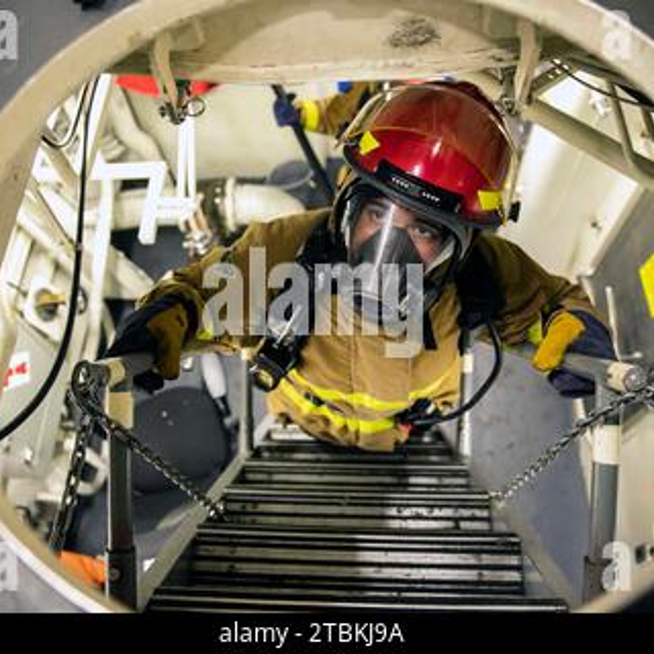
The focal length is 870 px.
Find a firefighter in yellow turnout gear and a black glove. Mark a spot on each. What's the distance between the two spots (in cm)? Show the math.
Firefighter in yellow turnout gear: at (372, 231), depth ≈ 162.5 cm
Black glove: at (154, 340), depth ≈ 143.5 cm
Difference across the image ≈ 42.4 cm
Depth difference = 162.5 − 143.5 = 19.0 cm
Total distance = √(difference across the image² + depth difference²) = √(42.4² + 19.0²) = 46.5 cm
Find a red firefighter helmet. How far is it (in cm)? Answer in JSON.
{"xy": [434, 154], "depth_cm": 159.6}
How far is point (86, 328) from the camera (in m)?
2.720
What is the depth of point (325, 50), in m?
1.186
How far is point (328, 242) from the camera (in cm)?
170.5
